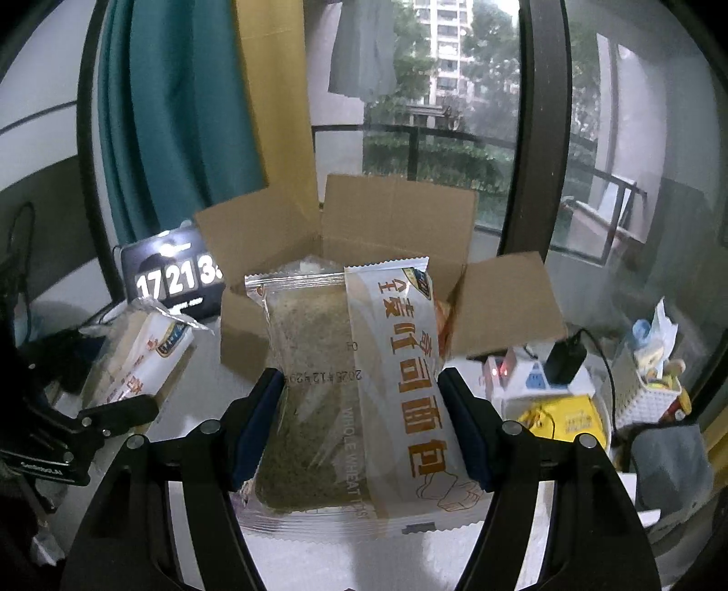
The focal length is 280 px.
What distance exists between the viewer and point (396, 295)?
116mm

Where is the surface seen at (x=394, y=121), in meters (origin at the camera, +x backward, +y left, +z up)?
(-0.402, -0.059, 0.297)

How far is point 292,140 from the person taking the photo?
0.38 meters

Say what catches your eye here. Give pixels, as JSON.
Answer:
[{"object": "large window", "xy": [432, 114]}, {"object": "white tabletop", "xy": [319, 559]}]

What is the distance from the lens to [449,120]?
0.37 m

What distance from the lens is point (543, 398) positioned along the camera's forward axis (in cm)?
30.3

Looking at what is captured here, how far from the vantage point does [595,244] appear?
1411 mm

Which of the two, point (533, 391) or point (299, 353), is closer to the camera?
point (299, 353)

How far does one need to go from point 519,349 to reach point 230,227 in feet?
1.36

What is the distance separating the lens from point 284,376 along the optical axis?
0.347ft

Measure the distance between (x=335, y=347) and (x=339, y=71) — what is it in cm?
49.9

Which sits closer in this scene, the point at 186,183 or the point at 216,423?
the point at 216,423

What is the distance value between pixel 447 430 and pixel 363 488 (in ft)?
0.11

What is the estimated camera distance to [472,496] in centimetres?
6.5

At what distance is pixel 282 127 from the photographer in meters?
0.37

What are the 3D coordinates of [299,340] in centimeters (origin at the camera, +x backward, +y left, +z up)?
(-11.8, 2.6, -1.8)

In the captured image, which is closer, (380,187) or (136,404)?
(136,404)

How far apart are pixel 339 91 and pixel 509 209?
1.163 feet
